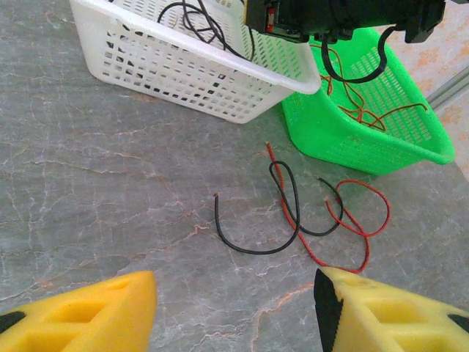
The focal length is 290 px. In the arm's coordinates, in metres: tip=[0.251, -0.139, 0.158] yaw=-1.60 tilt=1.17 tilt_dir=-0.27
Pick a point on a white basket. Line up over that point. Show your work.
White basket: pixel (135, 53)
Where the gripper would land: (131, 342)
Offset right in the picture ≈ -0.057 m
Offset up in the picture ≈ 0.215 m
Picture right, in the arm's axes = (cos(yaw), sin(yaw)) = (cos(-1.60), sin(-1.60)) = (-0.029, -1.000)
Picture up, in the arm's axes = (-sin(yaw), cos(yaw)) = (1.000, -0.029)
Move = offset right * picture right + offset up * picture up = -0.057 * (-0.029, -1.000) + 0.215 * (1.000, -0.029) = (0.217, 0.051) m
Target = tip + move = (0.251, -0.139) + (0.217, 0.051) = (0.468, -0.088) m
Distance to move = sqrt(0.217^2 + 0.051^2) = 0.223 m
Already lined up (within 0.02 m)? 0.223 >= 0.02, so no
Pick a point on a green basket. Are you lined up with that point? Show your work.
Green basket: pixel (325, 133)
Where the gripper would land: (131, 342)
Offset right in the picture ≈ 0.173 m
Offset up in the picture ≈ 0.228 m
Picture right, in the arm's axes = (cos(yaw), sin(yaw)) = (cos(-1.60), sin(-1.60)) = (-0.029, -1.000)
Picture up, in the arm's axes = (-sin(yaw), cos(yaw)) = (1.000, -0.029)
Move = offset right * picture right + offset up * picture up = 0.173 * (-0.029, -1.000) + 0.228 * (1.000, -0.029) = (0.223, -0.180) m
Target = tip + move = (0.251, -0.139) + (0.223, -0.180) = (0.474, -0.319) m
Distance to move = sqrt(0.223^2 + (-0.180)^2) = 0.287 m
Lined up (within 0.02 m)? 0.287 >= 0.02, so no
